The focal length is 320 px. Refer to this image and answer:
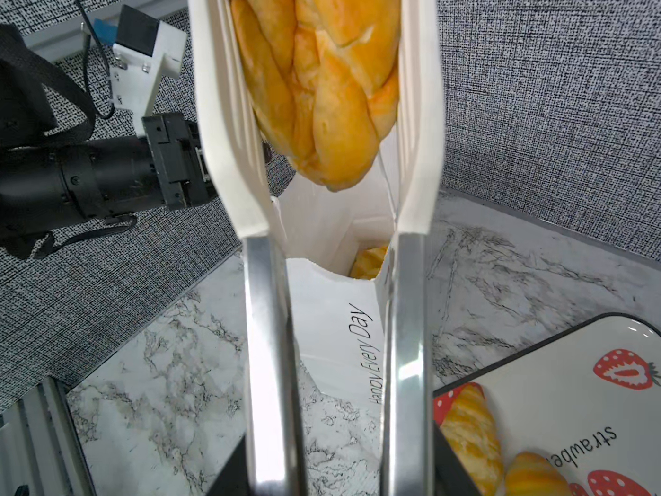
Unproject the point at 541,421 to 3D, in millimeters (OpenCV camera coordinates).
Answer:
(245, 188, 360)

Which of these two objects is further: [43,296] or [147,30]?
[43,296]

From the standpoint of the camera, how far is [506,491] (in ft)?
1.044

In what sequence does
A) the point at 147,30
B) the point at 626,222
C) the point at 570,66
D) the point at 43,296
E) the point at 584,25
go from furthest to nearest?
1. the point at 43,296
2. the point at 626,222
3. the point at 570,66
4. the point at 584,25
5. the point at 147,30

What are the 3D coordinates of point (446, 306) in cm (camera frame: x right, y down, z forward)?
(18.0, 8.5, 48.4)

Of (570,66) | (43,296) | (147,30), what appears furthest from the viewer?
(43,296)

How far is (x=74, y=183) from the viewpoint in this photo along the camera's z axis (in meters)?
0.231

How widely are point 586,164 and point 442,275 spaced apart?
0.897ft

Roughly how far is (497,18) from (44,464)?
0.872 meters

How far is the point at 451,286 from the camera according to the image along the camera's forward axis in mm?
504

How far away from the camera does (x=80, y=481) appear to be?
1.479 ft

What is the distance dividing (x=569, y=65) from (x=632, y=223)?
25.1 cm

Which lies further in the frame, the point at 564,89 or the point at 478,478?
the point at 564,89

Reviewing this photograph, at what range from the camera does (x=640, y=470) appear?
0.314 meters

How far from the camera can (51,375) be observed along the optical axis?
580 millimetres

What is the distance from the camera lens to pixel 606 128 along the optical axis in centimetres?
42.5

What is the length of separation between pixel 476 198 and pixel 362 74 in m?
0.598

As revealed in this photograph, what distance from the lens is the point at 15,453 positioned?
499mm

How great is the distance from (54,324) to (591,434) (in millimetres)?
779

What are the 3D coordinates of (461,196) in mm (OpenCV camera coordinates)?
(266, -98, 627)

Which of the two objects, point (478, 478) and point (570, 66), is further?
point (570, 66)

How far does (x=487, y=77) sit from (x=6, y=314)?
818 mm

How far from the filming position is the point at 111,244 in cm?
57.1
